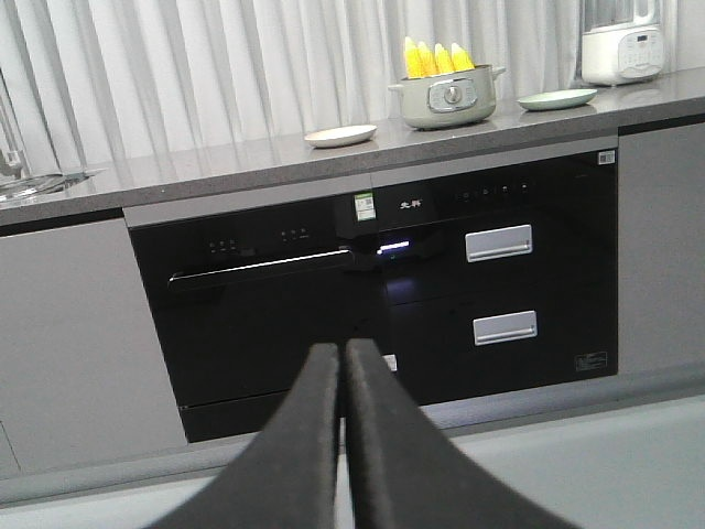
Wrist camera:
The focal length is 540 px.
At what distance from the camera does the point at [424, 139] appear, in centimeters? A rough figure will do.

The depth is 132 centimeters.

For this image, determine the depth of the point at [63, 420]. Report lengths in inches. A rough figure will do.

I'd say 57 inches.

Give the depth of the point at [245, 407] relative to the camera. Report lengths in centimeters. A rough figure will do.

148 centimeters, roughly.

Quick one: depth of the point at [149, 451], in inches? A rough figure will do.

Approximately 59 inches.

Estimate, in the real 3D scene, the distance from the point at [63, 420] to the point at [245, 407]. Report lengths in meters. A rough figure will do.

My estimate is 0.47 meters.

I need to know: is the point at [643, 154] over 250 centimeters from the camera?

no

